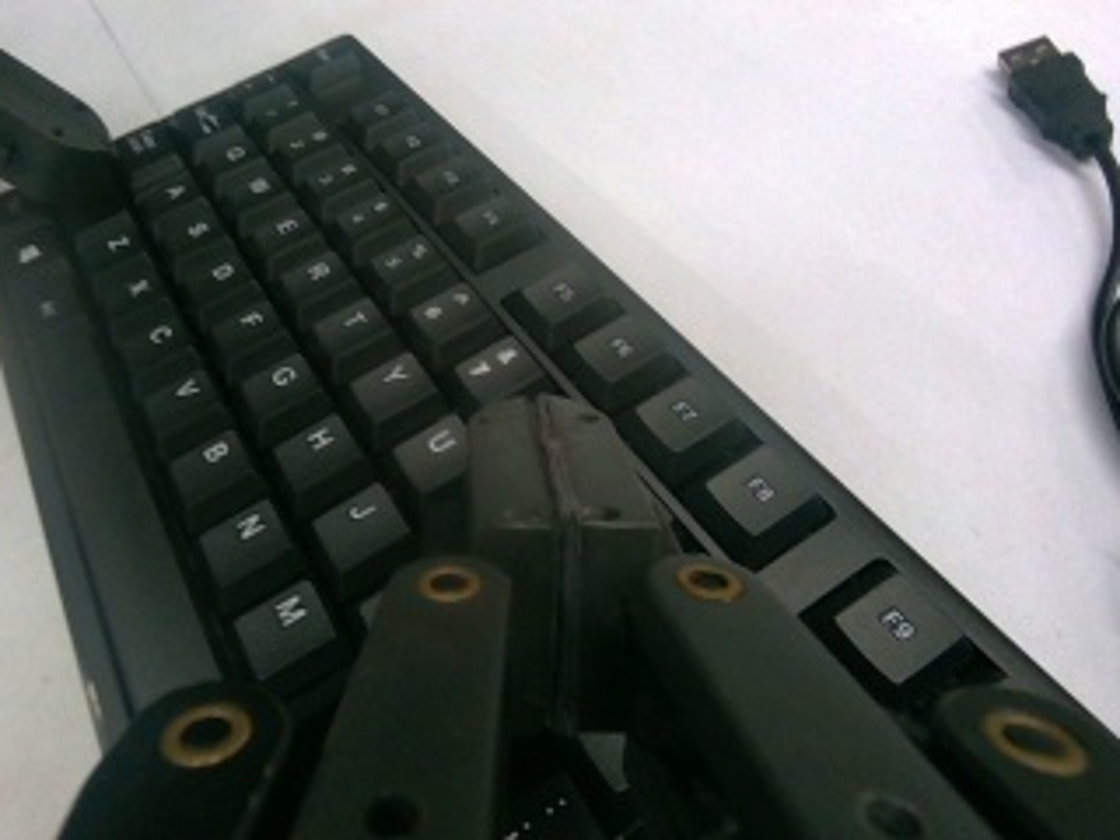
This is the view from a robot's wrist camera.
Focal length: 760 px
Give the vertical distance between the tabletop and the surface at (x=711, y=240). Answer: 0.0 centimetres
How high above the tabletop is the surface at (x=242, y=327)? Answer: 2.0 centimetres
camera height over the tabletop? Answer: 13.9 centimetres
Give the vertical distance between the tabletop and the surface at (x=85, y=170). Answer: 2.7 centimetres
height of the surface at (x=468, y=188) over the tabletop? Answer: 2.1 centimetres
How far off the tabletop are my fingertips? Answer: 4.2 centimetres
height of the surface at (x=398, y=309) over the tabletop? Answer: 1.7 centimetres
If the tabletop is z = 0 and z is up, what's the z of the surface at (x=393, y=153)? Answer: 2.0 centimetres
